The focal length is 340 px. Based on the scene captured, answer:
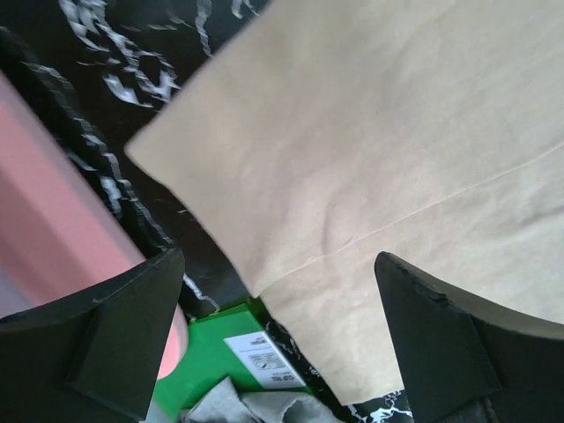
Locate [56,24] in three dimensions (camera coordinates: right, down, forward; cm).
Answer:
(-16.1, -13.5, 24.1)

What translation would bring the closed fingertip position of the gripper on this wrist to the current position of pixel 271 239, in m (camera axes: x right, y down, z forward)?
(-0.007, 0.000, 0.118)

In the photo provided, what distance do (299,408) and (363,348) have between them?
0.292ft

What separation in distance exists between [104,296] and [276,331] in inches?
9.68

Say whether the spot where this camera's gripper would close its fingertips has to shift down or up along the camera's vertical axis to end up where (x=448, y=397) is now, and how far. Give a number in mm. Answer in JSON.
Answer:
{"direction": "down", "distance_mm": 28}

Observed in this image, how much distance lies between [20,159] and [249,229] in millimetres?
194

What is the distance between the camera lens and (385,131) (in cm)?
20.4

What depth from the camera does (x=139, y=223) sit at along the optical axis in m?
0.31

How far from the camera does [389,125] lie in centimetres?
20.2

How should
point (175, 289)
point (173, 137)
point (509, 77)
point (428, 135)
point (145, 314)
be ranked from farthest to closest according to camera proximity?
1. point (173, 137)
2. point (428, 135)
3. point (509, 77)
4. point (175, 289)
5. point (145, 314)

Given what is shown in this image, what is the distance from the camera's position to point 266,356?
31.3 cm

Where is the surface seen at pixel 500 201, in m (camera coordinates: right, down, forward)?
(0.129, -0.008, 0.201)

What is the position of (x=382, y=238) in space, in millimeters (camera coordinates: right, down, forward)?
(69, 16, 237)

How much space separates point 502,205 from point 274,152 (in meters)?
0.14

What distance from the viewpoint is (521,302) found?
227mm

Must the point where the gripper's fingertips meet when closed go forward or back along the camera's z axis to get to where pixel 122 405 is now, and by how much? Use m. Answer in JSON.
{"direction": "back", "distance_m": 0.057}

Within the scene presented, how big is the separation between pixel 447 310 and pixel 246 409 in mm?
319

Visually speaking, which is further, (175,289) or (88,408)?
(175,289)

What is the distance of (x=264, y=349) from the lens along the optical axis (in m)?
0.31

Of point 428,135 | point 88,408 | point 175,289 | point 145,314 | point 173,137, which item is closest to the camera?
point 88,408

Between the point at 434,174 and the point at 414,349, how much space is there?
12.8cm

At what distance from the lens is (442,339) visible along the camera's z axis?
0.09 m

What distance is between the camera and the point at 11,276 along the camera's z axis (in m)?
0.36

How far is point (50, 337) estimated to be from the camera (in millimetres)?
61

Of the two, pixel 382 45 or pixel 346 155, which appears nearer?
pixel 382 45

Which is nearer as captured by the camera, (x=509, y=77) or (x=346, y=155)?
(x=509, y=77)

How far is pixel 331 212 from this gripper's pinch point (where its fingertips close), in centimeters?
10.0
